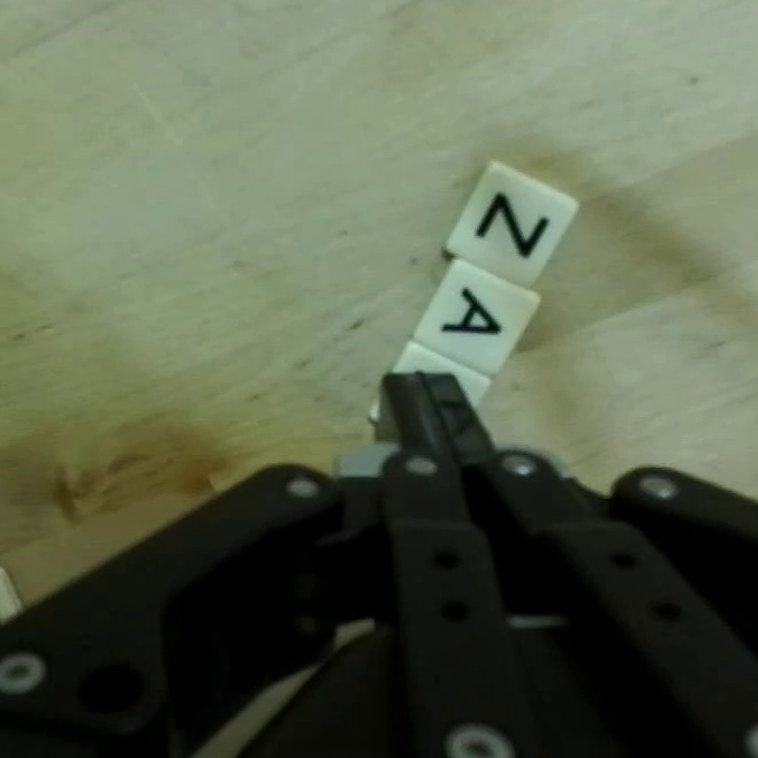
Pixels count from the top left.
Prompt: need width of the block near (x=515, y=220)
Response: roughly 2.0cm

